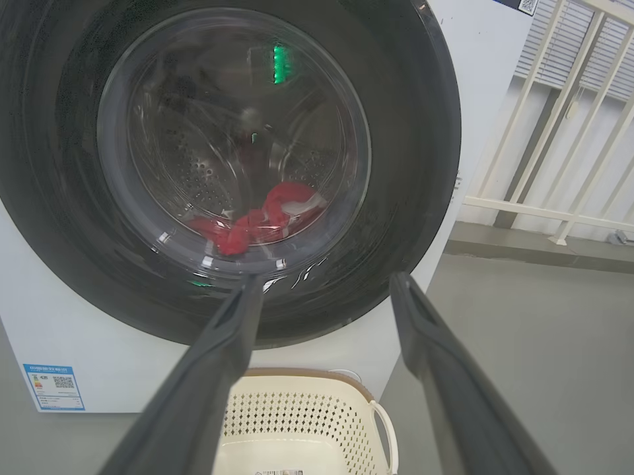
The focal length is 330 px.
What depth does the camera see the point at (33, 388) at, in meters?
0.48
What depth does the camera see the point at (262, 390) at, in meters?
0.51
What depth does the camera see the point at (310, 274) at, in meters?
0.42
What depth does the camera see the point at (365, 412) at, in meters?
0.49
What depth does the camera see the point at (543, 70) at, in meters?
1.09
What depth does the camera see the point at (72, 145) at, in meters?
0.32
